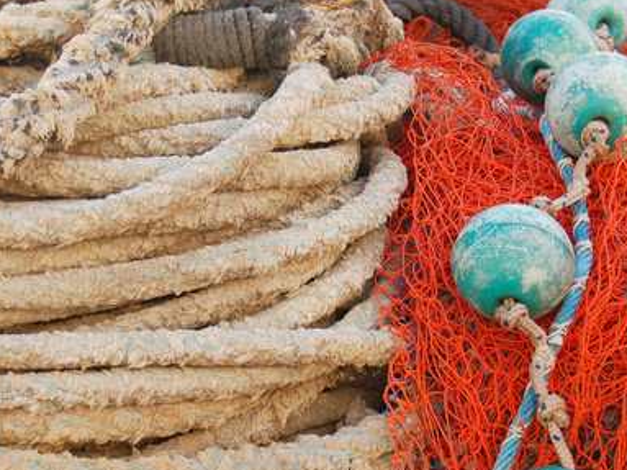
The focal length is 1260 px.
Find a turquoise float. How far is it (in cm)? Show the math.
Pixel: (513, 259)
Edges: (452, 259), (573, 261)
Size in pixels = sqrt((573 - 452)^2 + (261 - 259)^2) = 121 px
True size ≈ 10.5 cm
Distance = focal length * true size / size in pixels = 1260 * 10.5 / 121 = 109.3 cm
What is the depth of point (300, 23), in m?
1.23
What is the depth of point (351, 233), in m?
1.17
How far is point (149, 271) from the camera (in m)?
1.10
